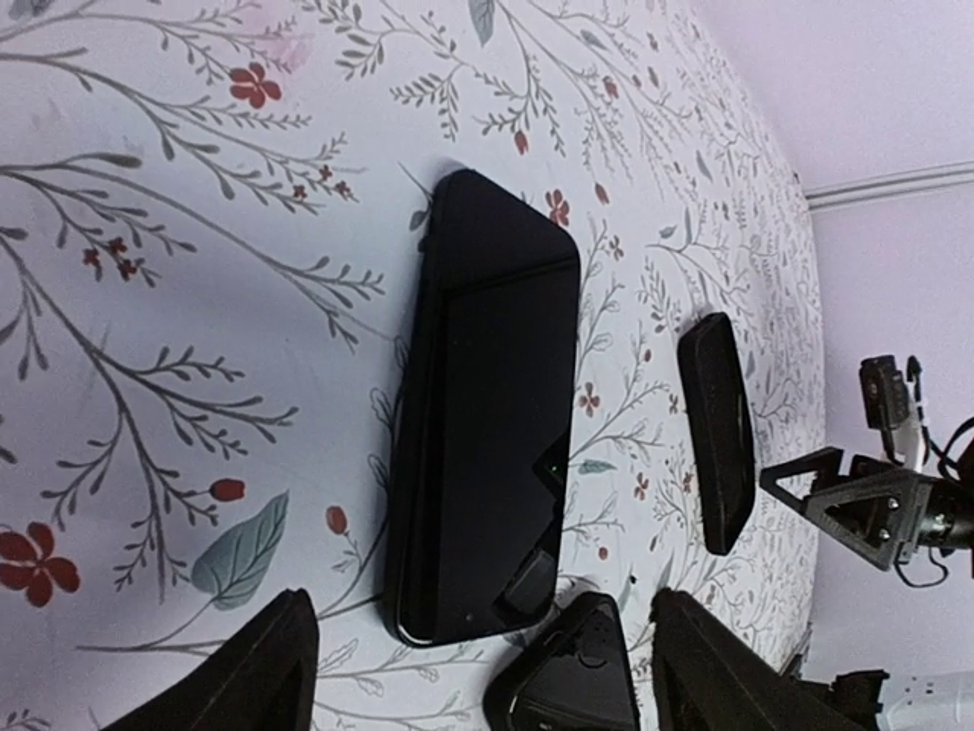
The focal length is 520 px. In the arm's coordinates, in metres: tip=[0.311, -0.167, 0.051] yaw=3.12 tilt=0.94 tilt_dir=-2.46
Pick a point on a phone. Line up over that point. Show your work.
Phone: pixel (489, 387)
Spot straight below the gripper: (350, 566)
Error right in the image ≈ 0.044 m
Error up in the image ≈ 0.050 m
Image right, in the arm's axes = (cos(yaw), sin(yaw)) = (cos(3.12), sin(3.12)) = (-1.000, 0.022)
Image up, in the arm's axes = (-sin(yaw), cos(yaw)) = (-0.022, -1.000)
Move = error right × image right + error up × image up = 0.044 × (-1.000, 0.022) + 0.050 × (-0.022, -1.000) = (-0.045, -0.049) m
Target = tip + move = (0.311, -0.167) + (-0.045, -0.049) = (0.266, -0.216) m
Length of the move = √((-0.045)² + (-0.049)²) = 0.067 m
Already lined up (within 0.02 m)? 0.067 ≥ 0.02, so no
